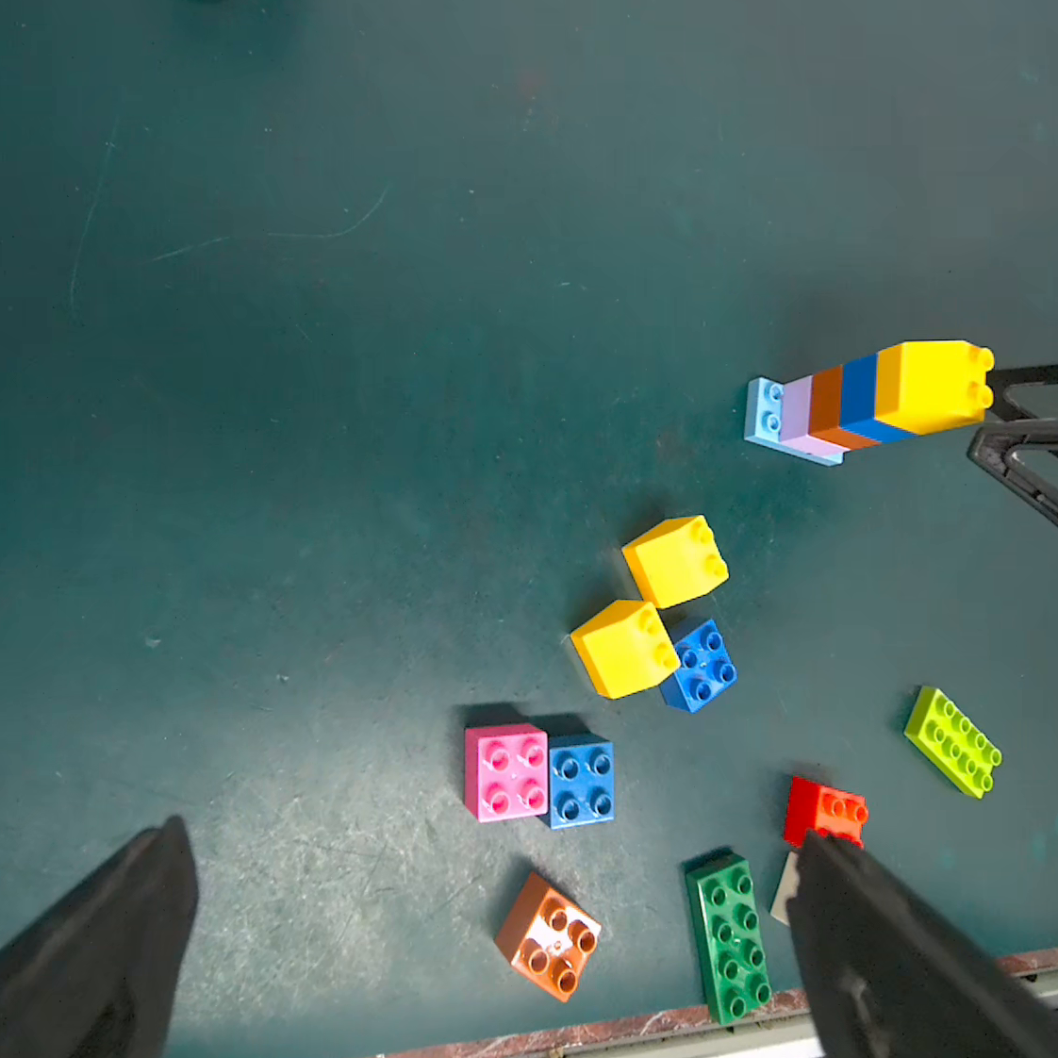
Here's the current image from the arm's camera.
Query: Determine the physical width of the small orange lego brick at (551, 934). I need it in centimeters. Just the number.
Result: 3.8
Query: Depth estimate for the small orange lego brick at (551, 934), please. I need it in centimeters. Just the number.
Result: 26.5
